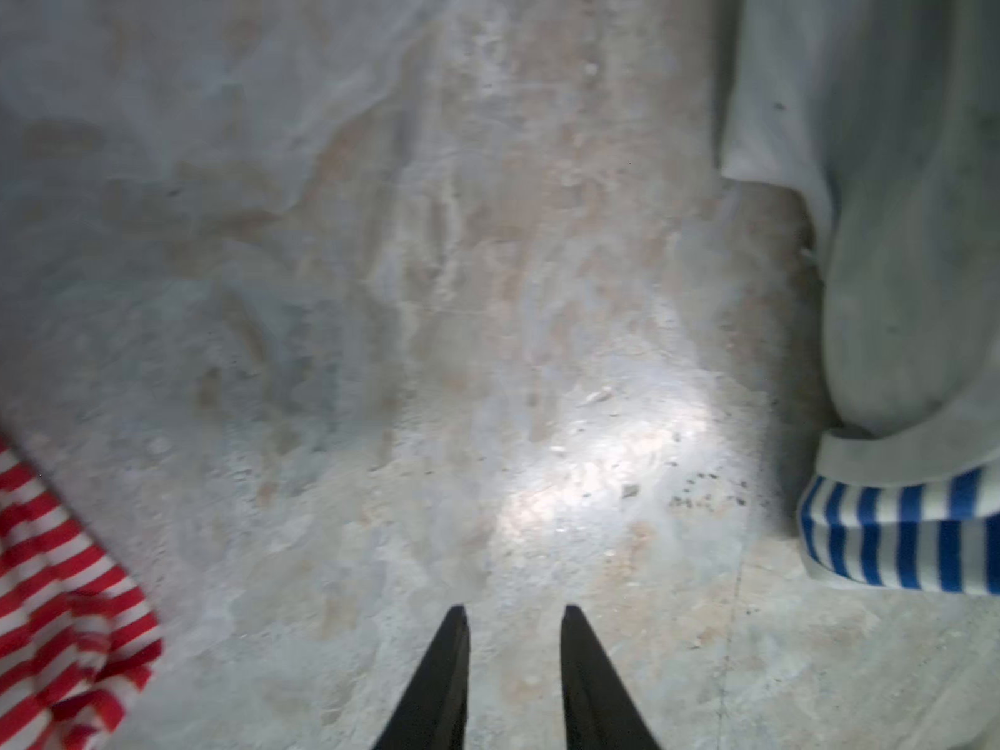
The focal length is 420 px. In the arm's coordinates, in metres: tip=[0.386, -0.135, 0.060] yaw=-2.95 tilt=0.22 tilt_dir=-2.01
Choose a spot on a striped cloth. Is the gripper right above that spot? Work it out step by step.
Striped cloth: pixel (41, 639)
Spot straight below the gripper: (490, 486)
Gap right in the image ≈ -0.126 m
Gap up in the image ≈ -0.019 m
Image right, in the arm's axes = (cos(yaw), sin(yaw)) = (cos(-2.95), sin(-2.95)) = (-0.982, -0.190)
Image up, in the arm's axes = (-sin(yaw), cos(yaw)) = (0.190, -0.982)
Move = gap right * image right + gap up * image up = -0.126 * (-0.982, -0.190) + (-0.019) * (0.190, -0.982) = (0.120, 0.043) m
New position = tip + move = (0.386, -0.135) + (0.120, 0.043) = (0.506, -0.092) m
Distance to move = sqrt(0.120^2 + 0.043^2) = 0.127 m
Lined up (within 0.02 m)? 0.127 >= 0.02, so no
